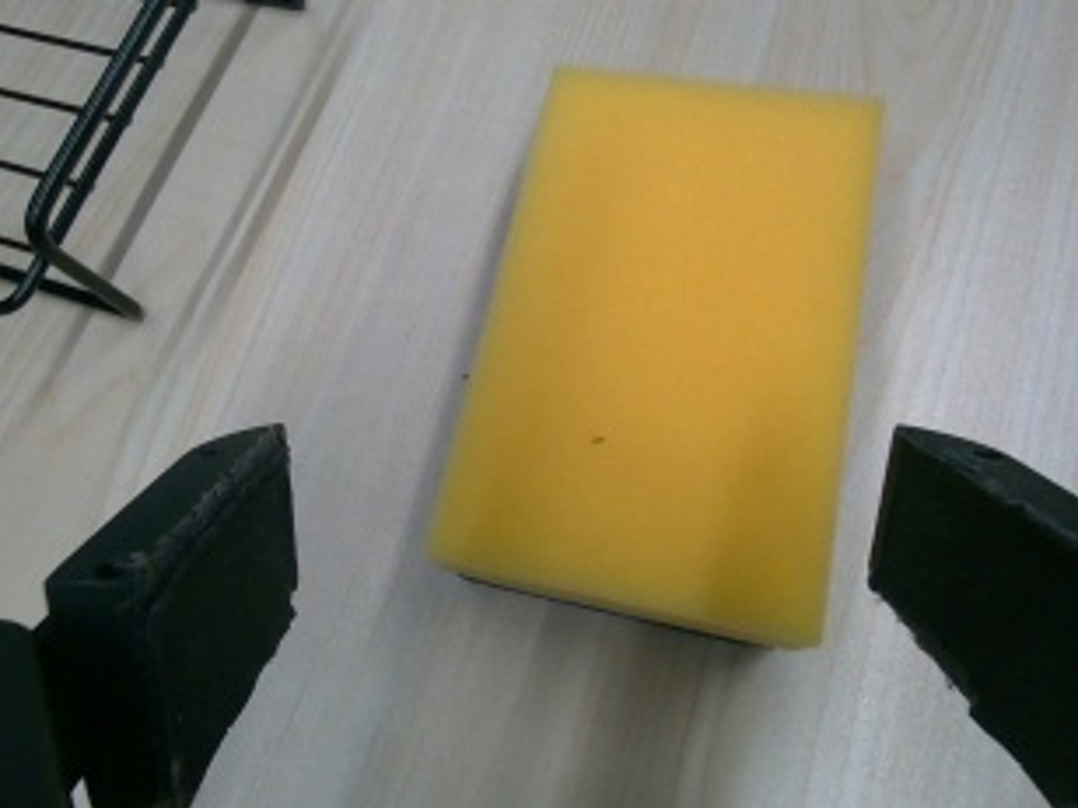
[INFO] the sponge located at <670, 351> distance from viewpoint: 0.141 m
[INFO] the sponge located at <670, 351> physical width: 0.068 m
